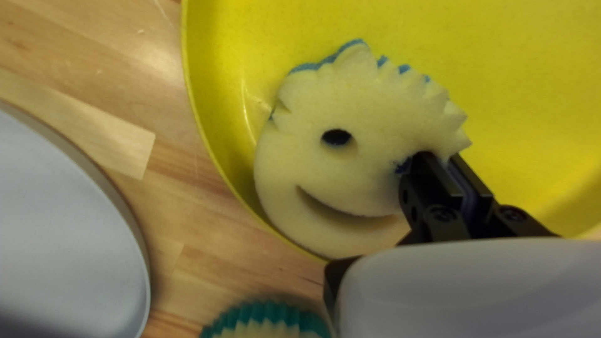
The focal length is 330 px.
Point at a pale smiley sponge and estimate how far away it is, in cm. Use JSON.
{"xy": [364, 113], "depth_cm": 13.8}
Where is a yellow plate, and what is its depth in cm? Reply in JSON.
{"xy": [510, 52], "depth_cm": 16.4}
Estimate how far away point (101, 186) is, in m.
0.18
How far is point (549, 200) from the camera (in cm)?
20.0
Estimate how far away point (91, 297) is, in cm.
24.9
